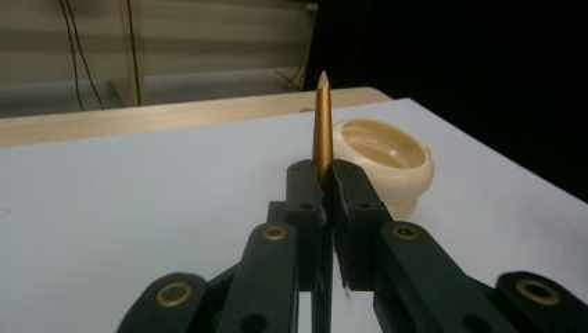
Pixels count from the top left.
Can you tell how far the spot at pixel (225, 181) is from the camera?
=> 12.9 inches.
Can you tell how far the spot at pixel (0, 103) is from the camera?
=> 49.9 inches.
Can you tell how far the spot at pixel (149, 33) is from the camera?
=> 51.5 inches.
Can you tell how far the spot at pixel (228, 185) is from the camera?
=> 12.8 inches.
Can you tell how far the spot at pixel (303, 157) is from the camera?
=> 15.6 inches.
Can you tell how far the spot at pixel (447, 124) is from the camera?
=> 23.2 inches.
